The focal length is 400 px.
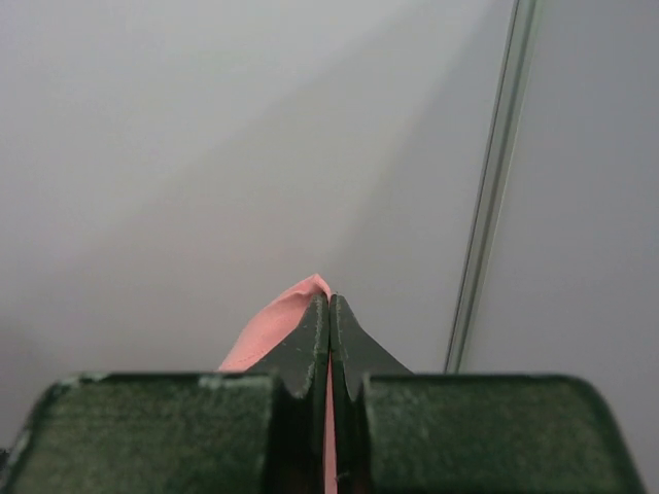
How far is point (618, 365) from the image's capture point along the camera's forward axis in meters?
0.396

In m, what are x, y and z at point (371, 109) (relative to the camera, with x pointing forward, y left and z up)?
(0.590, -0.055, 0.208)

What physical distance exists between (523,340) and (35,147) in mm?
746

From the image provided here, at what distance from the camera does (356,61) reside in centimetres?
56.4

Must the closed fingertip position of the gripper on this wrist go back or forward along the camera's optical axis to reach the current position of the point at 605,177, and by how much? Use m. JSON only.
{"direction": "forward", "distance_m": 0.274}

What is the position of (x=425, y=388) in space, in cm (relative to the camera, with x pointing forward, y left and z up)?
(3.3, -0.8, -1.1)

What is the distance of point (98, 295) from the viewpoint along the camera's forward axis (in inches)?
26.57

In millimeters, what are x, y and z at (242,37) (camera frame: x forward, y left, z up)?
(543, 124, 290)

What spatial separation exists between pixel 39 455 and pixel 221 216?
63.0 centimetres

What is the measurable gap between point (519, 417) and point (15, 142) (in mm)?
733

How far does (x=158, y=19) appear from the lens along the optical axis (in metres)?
0.526

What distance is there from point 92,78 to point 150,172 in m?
0.142

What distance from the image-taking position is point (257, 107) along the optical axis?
0.578 m

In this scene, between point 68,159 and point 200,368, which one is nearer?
point 68,159

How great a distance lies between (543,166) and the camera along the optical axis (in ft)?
1.720

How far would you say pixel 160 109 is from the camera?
569mm

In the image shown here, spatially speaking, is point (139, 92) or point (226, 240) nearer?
point (139, 92)

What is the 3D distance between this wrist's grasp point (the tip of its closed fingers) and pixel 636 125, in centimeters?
41.2

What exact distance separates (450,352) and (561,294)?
1.033 feet

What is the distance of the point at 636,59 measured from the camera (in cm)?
39.5

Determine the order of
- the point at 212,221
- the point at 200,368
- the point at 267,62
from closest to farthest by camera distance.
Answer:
1. the point at 267,62
2. the point at 212,221
3. the point at 200,368

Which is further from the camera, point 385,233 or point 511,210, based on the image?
point 385,233

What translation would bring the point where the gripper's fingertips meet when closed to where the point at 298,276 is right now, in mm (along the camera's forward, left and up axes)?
(539, 59, -23)

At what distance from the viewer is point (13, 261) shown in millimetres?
638

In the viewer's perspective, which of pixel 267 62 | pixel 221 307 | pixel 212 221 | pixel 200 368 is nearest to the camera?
pixel 267 62

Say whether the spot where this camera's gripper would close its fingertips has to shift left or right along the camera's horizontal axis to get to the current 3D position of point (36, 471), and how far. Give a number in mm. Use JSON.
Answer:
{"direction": "left", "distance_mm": 20}

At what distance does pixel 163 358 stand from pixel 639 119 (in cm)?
77.5
